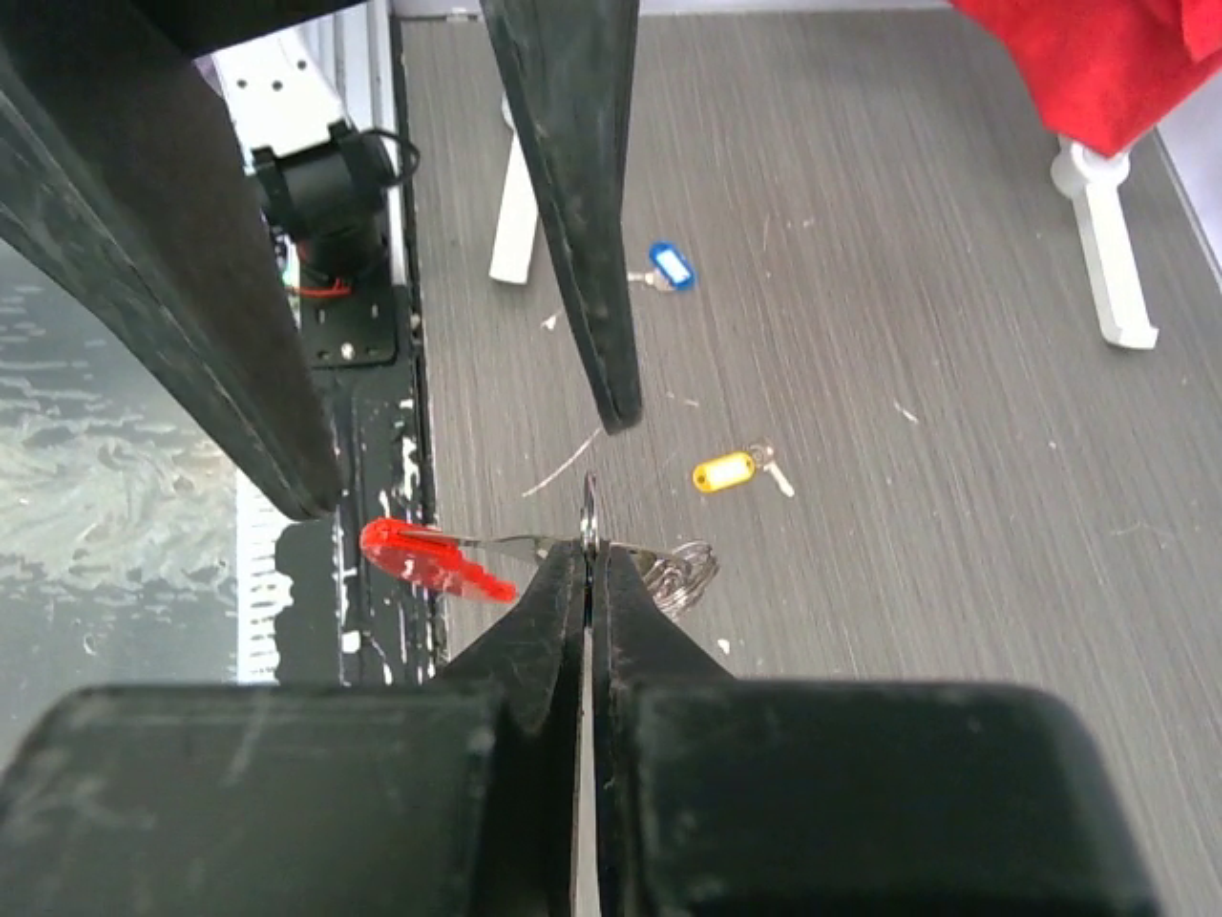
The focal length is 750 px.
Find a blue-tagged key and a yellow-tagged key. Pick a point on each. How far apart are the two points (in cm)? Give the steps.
Blue-tagged key: at (669, 258), depth ≈ 61.6 cm
Yellow-tagged key: at (732, 469), depth ≈ 56.4 cm
Offset across the image ≈ 17.8 cm
Depth offset = 61.6 − 56.4 = 5.2 cm
Straight-line distance = √(offset across the image² + depth offset²) = √(17.8² + 5.2²) = 18.5 cm
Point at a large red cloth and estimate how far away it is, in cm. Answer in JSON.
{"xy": [1104, 65], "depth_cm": 49.1}
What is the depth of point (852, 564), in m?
0.554
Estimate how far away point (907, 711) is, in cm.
3.4
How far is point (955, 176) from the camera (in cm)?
67.8
